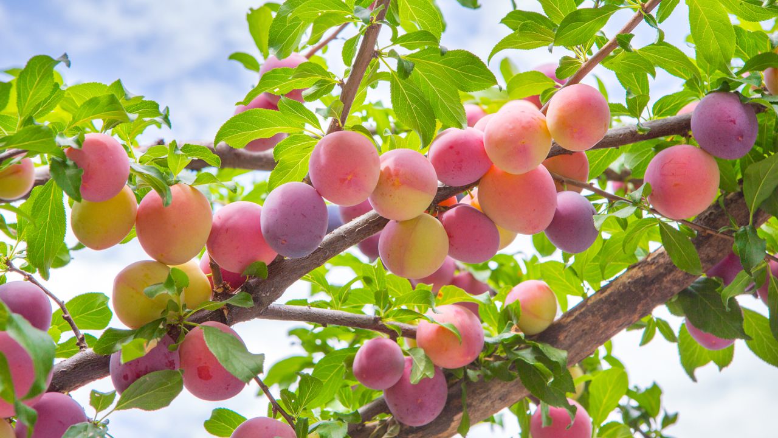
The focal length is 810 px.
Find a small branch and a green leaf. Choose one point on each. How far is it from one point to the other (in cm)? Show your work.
Small branch: at (56, 300), depth ≈ 43.6 cm
Green leaf: at (44, 225), depth ≈ 41.3 cm
Difference across the image ≈ 4.1 cm
Depth difference = 43.6 - 41.3 = 2.3 cm
Straight-line distance = sqrt(difference across the image^2 + depth difference^2) = sqrt(4.1^2 + 2.3^2) = 4.7 cm
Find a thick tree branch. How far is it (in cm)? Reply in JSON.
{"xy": [586, 324], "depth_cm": 53.6}
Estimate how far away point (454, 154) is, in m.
0.44
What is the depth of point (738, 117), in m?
0.46
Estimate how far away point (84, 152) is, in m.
0.38
